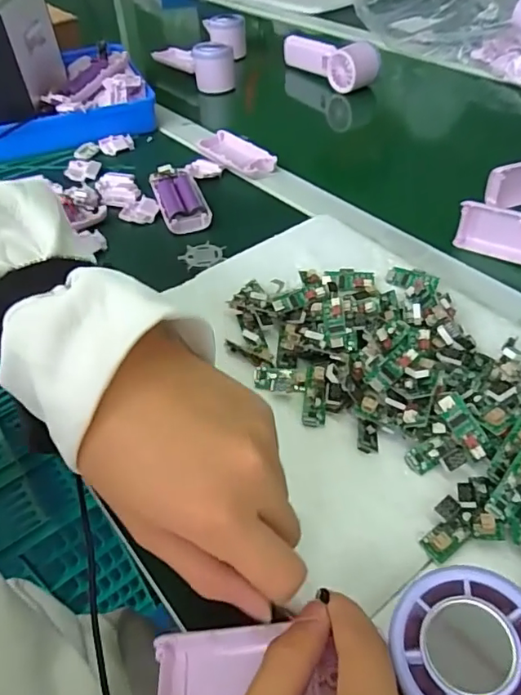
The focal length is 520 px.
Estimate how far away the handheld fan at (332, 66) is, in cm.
77.0
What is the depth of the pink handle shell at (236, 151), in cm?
58.7
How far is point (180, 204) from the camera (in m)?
0.516
